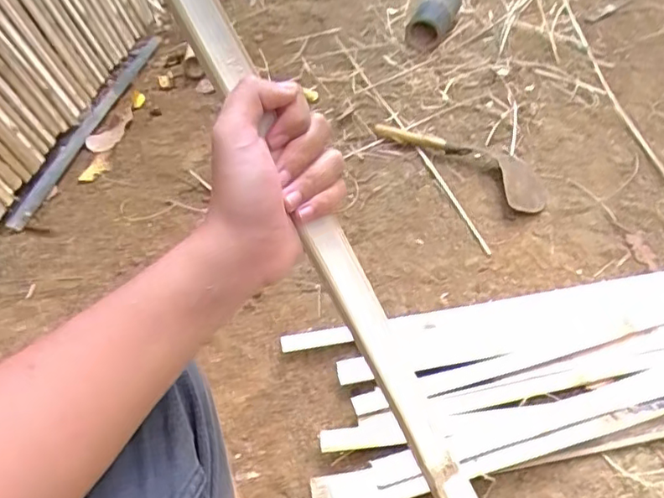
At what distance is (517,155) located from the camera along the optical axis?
3.820ft

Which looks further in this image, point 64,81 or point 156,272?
point 64,81

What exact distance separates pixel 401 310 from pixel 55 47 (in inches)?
47.55

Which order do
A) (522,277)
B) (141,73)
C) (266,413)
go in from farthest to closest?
(141,73) > (522,277) > (266,413)

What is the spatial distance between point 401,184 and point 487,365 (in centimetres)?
43.7

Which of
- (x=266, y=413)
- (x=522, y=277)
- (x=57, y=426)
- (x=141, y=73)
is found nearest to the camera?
(x=57, y=426)

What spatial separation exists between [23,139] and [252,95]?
3.467ft

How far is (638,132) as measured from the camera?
3.960 feet

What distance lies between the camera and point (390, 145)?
3.944 feet

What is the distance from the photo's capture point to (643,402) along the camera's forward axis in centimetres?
75.4

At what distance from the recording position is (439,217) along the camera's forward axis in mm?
1064

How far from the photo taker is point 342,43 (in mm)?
1518

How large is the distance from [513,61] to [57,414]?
4.472ft

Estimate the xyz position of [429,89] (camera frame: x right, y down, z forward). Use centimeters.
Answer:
(22.1, -36.2, 134.4)

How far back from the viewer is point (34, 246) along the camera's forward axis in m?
1.060

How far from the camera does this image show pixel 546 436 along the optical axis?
73.9 centimetres

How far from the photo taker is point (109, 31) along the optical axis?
1.618 meters

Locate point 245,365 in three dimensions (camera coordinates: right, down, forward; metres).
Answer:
(-0.126, 0.169, 0.861)

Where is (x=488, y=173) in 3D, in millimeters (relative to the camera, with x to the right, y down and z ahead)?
(301, -144, 1141)

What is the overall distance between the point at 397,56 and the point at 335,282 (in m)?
1.228

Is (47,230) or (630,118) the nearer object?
(47,230)

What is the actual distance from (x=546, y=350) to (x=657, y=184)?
1.549ft
